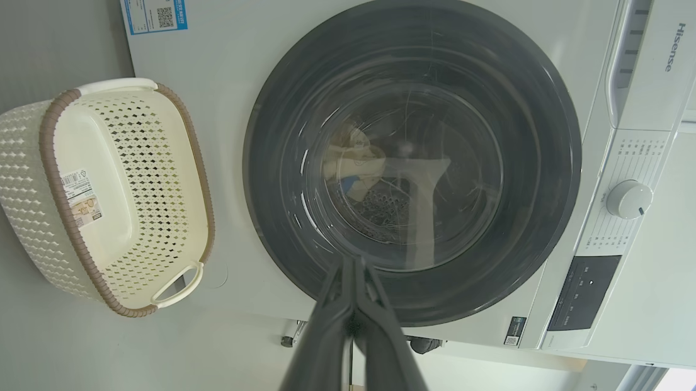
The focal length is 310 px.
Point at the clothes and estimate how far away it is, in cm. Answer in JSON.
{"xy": [351, 158], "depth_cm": 55.1}
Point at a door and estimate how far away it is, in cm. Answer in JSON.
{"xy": [533, 189], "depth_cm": 41.1}
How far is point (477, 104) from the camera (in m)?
0.401
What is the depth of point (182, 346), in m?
0.682
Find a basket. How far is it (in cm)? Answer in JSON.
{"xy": [17, 170], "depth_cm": 27.9}
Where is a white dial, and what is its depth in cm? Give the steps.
Location: (628, 198)
Edges: (610, 190), (646, 208)
Size in the image = sqrt((646 - 610)^2 + (208 - 190)^2) = 40 px
Real size: about 5.5 cm
Distance = focal length * real size / size in the image = 310 * 5.5 / 40 = 42.6 cm
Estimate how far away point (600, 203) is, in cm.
42.2
